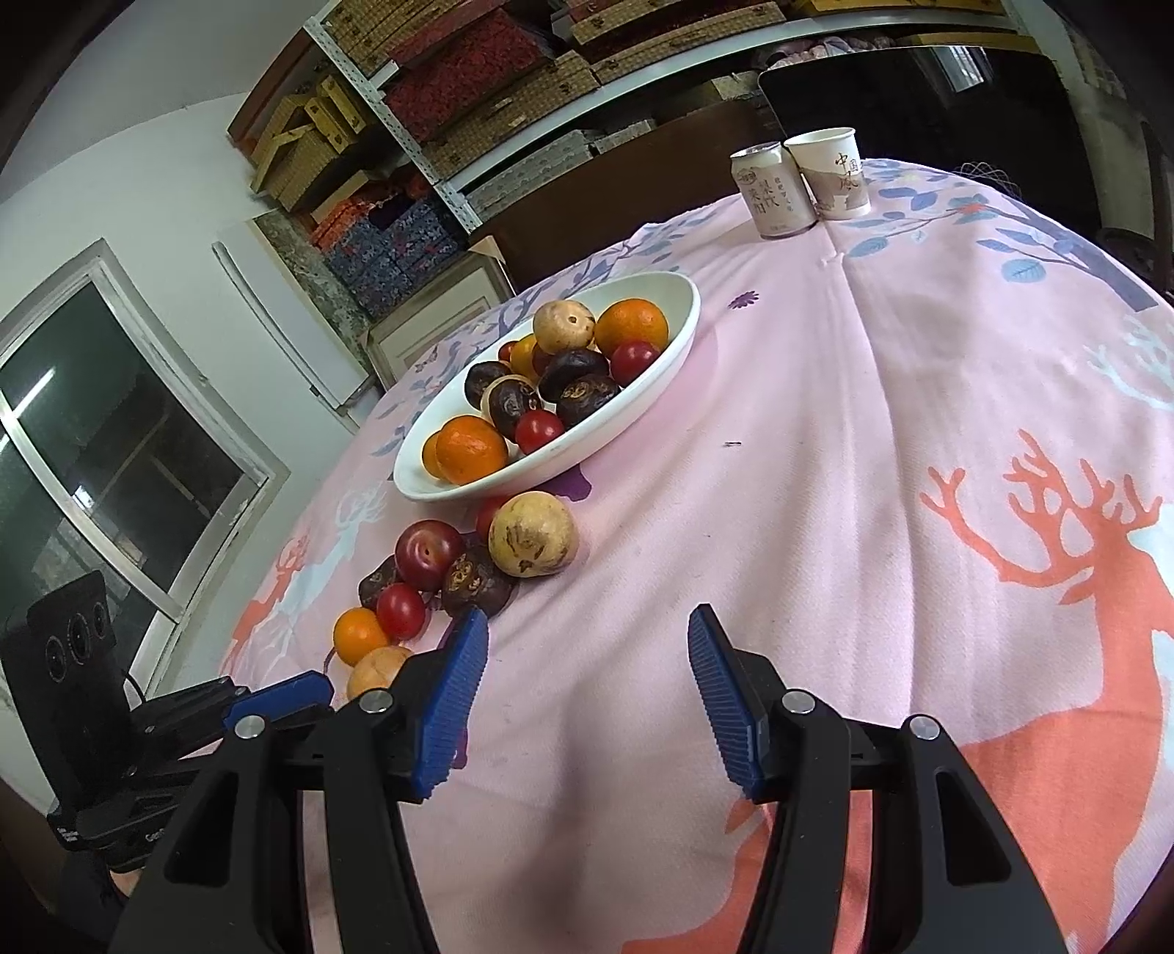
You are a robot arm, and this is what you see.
How does the drink can located at [764, 170] compare with the tan fruit located at [532, 531] in distance from the camera? Answer closer or farther. Return JSON. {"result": "farther"}
In comparison with the tan fruit located at [532, 531], is the drink can located at [764, 170] positioned left or right in the photo? Return JSON. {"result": "right"}
Answer right or left: where is the paper cup located at [825, 153] relative to the tan fruit located at [532, 531] in the photo? Return JSON. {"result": "right"}
In the picture, is the dark brown fruit located at [585, 395] further left or further right than the drink can located at [764, 170]? Return JSON. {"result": "left"}
Measured from the camera's view, what's the offset of the white plate located at [666, 289] from the paper cup located at [825, 153] in left/right, up/down and forward/back? Report lengths in cm. Positive means right and down and forward. Return JSON. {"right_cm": -14.7, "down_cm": 14.3, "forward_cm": 4.4}
For reaching the drink can located at [764, 170], does the dark brown fruit located at [585, 395] go up or down in the picture? Return JSON. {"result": "up"}
